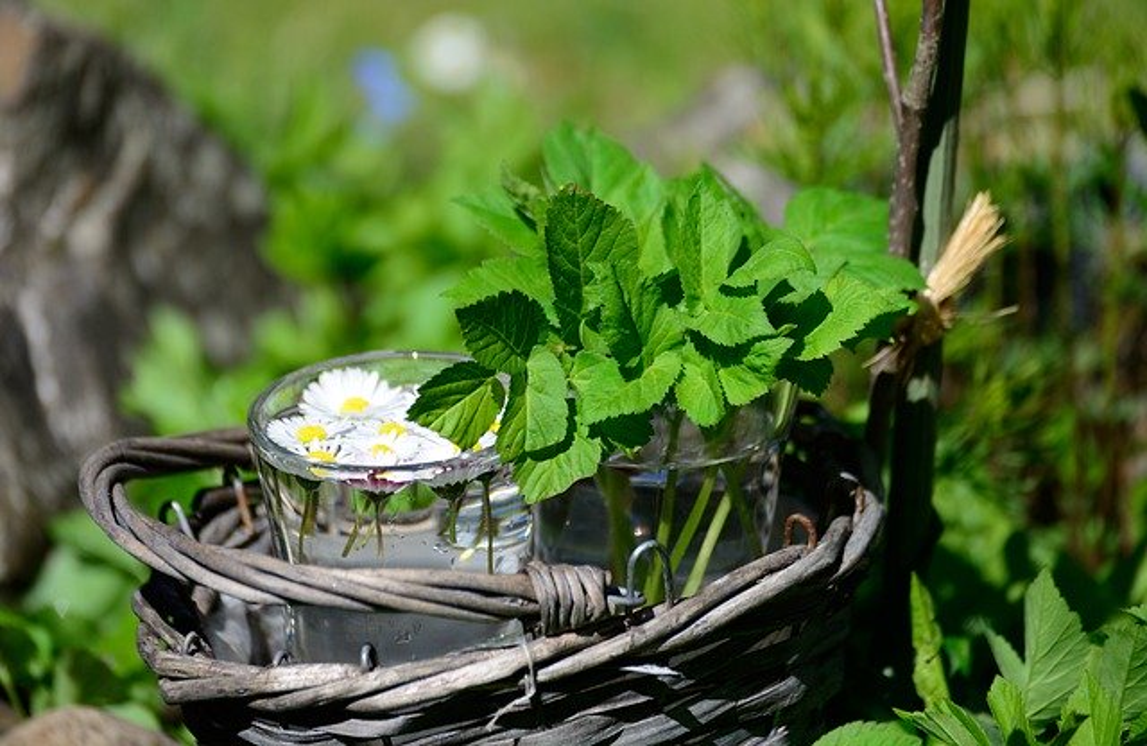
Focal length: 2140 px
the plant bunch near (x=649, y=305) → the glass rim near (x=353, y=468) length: 9 centimeters
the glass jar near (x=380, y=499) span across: 9 centimeters
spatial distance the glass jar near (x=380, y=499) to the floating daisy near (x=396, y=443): 2 centimeters
